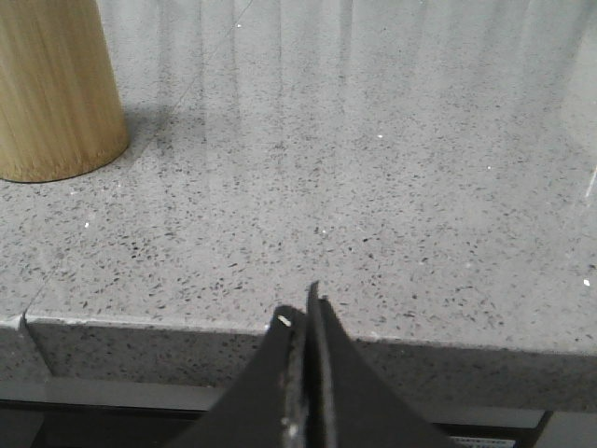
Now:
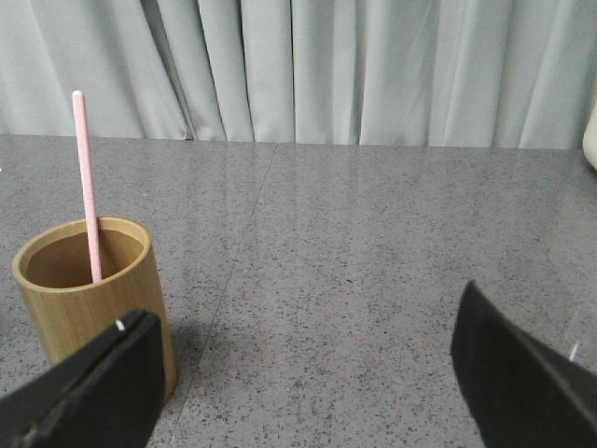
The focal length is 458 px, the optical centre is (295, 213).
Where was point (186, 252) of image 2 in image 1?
[147, 58]
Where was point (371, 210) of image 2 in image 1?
[367, 31]
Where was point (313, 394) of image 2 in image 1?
[297, 153]
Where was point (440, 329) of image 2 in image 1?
[451, 108]
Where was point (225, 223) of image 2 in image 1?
[195, 40]
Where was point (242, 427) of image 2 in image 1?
[207, 177]
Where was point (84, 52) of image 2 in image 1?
out of view
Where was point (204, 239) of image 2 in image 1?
[170, 50]
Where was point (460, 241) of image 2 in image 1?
[471, 49]
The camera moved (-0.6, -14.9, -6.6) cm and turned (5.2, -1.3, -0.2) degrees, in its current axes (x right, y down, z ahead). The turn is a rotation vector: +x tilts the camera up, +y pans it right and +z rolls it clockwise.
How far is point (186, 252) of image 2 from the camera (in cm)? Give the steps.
In image 1: (147, 58)
Lens distortion: small
With the camera's turn undone = (147, 58) rotated by (-5.2, 1.3, 0.2) degrees = (163, 103)
Disparity in y = 103 - 252 = -149 px
Pixels from centre = 103 - 213 = -110 px
Depth = (focal length * move down - pixels from centre * move ahead) / disparity = (458 * (-14.9) - (-110) * (-6.6)) / (-149) = (-6824.2 - 726) / (-149) = -7550.2 / (-149) = 50.7 cm
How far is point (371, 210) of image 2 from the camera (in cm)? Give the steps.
In image 1: (367, 31)
Lens distortion: small
With the camera's turn undone = (367, 31) rotated by (-5.2, 1.3, 0.2) degrees = (376, 77)
Disparity in y = 77 - 210 = -133 px
Pixels from centre = 77 - 213 = -136 px
Depth = (focal length * move down - pixels from centre * move ahead) / disparity = (458 * (-14.9) - (-136) * (-6.6)) / (-133) = (-6824.2 - 897.6) / (-133) = -7721.8 / (-133) = 58.1 cm
